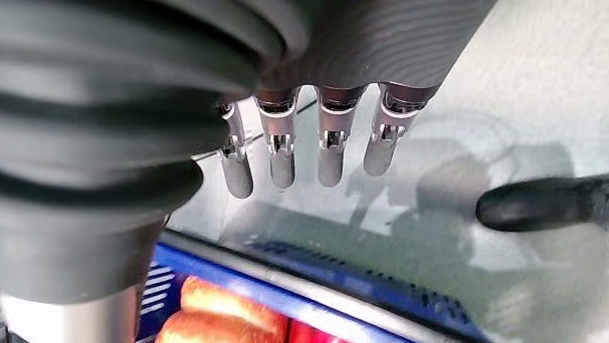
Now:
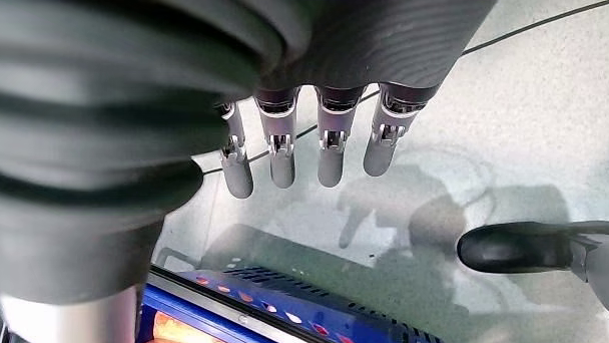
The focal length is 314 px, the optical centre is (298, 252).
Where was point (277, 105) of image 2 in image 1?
on the gripper
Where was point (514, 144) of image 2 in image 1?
[533, 98]
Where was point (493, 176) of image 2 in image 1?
[511, 132]
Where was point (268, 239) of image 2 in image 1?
[284, 214]
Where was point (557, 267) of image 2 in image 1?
[578, 220]
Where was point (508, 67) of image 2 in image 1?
[524, 16]
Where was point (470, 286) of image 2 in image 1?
[489, 247]
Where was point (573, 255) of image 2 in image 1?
[594, 205]
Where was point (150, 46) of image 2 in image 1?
on the gripper
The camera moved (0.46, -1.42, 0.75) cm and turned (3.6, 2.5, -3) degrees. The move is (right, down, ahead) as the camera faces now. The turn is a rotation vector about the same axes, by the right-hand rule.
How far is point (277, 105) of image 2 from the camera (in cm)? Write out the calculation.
Match in image 1: it moves with the camera, so can't triangulate
Depth ≈ 12.3 cm
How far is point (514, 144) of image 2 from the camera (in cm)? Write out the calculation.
Match in image 1: (533, 98)
Lens distortion: small
Without the rotation = (533, 98) rotated by (-3.6, -2.5, 3) degrees = (513, 137)
Parallax in y = 137 - 144 = -7 px, too small to triangulate
Depth ≈ 46.6 cm
